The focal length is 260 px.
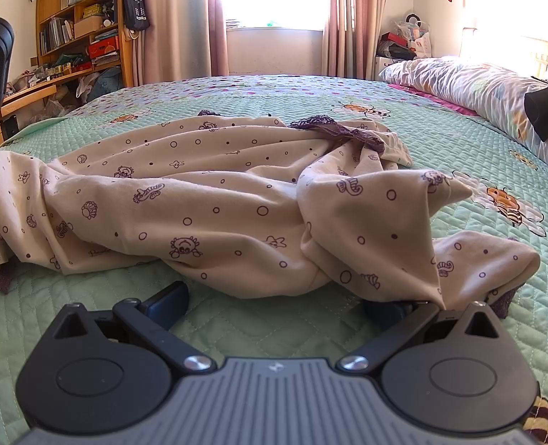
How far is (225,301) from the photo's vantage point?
13.5 cm

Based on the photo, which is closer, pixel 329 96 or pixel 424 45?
pixel 329 96

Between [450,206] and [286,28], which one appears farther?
[286,28]

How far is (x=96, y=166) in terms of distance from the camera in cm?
18.3

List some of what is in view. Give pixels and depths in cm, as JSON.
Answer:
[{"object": "green quilted bedspread", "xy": [262, 325], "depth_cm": 12.7}, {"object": "pillow", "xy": [466, 82], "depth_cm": 68.2}]

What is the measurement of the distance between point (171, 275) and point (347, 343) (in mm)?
103

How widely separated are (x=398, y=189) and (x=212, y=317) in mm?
104

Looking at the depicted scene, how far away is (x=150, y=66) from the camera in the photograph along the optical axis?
5.808 ft

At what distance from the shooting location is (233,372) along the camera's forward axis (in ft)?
0.173

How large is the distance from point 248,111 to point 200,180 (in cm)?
38.2

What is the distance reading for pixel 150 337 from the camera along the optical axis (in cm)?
6.3

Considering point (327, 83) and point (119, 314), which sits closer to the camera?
point (119, 314)

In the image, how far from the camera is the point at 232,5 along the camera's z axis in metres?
1.717

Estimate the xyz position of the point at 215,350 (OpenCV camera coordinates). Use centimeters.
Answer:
(-2.8, 6.1, 11.4)

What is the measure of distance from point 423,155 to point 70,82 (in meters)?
2.544

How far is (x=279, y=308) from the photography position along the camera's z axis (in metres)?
0.137

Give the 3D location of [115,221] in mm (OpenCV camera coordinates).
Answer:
(-84, 0, 124)

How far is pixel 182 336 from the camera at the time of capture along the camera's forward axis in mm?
117
